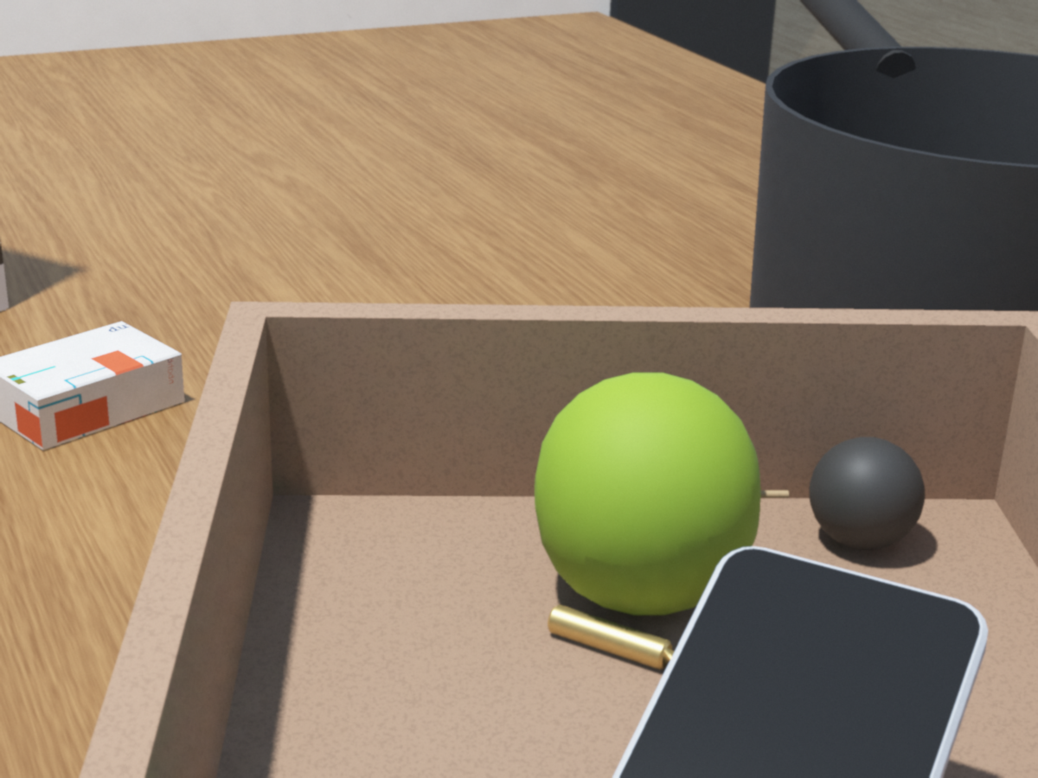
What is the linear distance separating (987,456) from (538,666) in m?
0.21

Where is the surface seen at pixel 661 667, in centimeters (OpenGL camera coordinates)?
(4.4, -8.7, -49.6)

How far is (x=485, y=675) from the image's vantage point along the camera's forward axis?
0.49 m

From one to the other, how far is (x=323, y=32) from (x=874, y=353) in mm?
809

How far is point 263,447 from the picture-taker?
557mm

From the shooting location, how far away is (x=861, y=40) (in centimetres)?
80.8

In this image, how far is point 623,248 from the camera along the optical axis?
84.9cm

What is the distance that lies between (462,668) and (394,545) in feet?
0.26

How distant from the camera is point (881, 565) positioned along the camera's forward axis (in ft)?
1.83

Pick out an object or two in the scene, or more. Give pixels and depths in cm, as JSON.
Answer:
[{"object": "box", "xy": [87, 384], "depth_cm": 62.7}]

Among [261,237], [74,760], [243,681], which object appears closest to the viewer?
[74,760]

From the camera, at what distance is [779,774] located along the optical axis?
39.5cm

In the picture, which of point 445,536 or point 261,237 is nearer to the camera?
point 445,536

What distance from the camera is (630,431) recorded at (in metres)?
0.49

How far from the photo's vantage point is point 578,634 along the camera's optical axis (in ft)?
1.66

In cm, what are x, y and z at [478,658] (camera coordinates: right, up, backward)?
(-1.3, -8.5, -50.1)

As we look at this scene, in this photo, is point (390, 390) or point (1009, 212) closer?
point (390, 390)

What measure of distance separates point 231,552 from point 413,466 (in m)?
0.13
